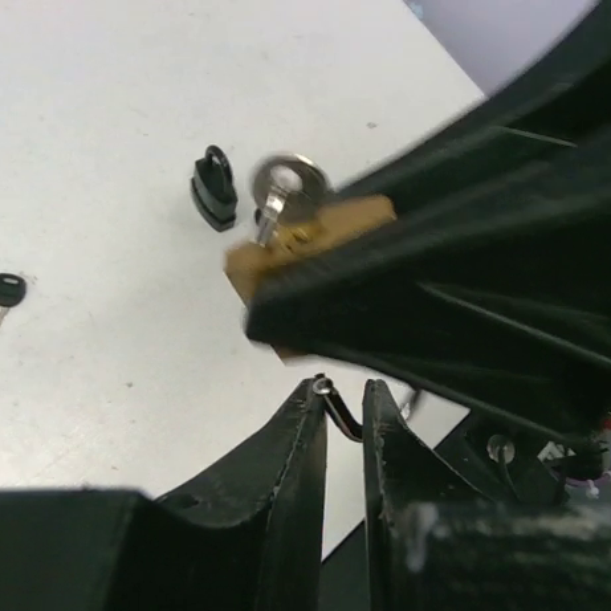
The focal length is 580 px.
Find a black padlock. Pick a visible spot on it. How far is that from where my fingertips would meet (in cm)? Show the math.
Where the fingertips would meet: at (348, 390), depth ≈ 14.9 cm
Black padlock: at (212, 178), depth ≈ 52.4 cm
Forward = object depth - fingertip depth = 52.4 - 14.9 = 37.5 cm
Right of the fingertips ≈ -13.7 cm
Down from the fingertips ≈ -15.1 cm
Distance = √(forward² + right² + down²) = √(37.5² + (-13.7)² + (-15.1)²) = 42.7 cm
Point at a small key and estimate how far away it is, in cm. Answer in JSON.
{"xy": [9, 285], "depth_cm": 47.5}
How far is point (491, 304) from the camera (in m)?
0.111
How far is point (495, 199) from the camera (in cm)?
9.8
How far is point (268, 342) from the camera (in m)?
0.116
